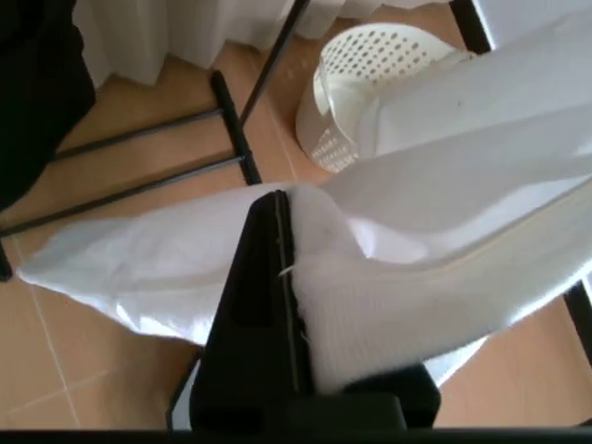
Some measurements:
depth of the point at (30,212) The depth is 107.2 centimetres.
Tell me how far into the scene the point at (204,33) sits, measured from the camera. Its depth is about 107.9 centimetres.
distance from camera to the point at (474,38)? 157.9 centimetres, roughly.
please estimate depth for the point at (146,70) Roughly 109.3 centimetres from the viewpoint.
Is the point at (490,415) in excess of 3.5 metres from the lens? No.
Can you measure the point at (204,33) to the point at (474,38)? Estimated: 105.5 centimetres.
